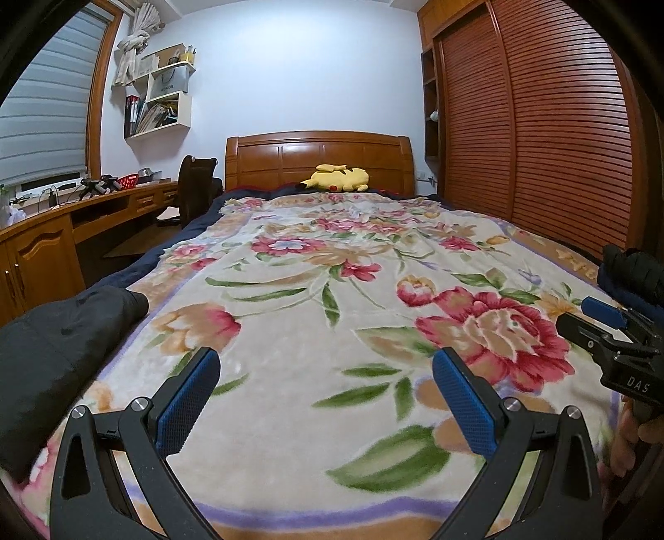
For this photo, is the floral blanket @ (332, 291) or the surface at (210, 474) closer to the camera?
surface at (210, 474)
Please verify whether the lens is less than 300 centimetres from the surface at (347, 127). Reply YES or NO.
YES
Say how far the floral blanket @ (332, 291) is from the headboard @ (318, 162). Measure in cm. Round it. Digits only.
149
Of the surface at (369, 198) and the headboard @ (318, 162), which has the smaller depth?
surface at (369, 198)
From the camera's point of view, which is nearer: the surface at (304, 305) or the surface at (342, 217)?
surface at (304, 305)
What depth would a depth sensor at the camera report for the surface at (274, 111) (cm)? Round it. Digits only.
155
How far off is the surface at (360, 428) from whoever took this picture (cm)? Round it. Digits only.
19
